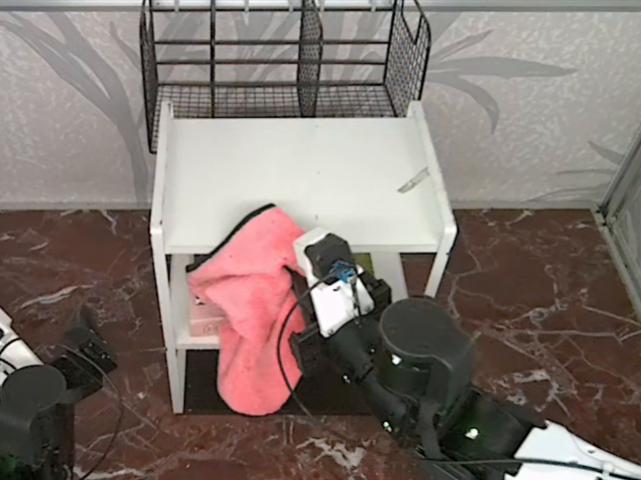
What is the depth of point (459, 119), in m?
1.153
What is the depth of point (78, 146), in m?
1.182
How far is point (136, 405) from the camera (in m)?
1.002
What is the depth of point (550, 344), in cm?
106.7
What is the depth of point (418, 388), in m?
0.564
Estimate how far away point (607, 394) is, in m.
1.011
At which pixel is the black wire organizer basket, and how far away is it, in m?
(330, 43), 1.041 m
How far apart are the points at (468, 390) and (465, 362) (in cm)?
4.9
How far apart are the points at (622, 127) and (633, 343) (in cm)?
34.8
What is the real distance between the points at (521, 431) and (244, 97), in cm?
71.2
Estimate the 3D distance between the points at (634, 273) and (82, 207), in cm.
92.7
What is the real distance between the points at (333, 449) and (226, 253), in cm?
38.2
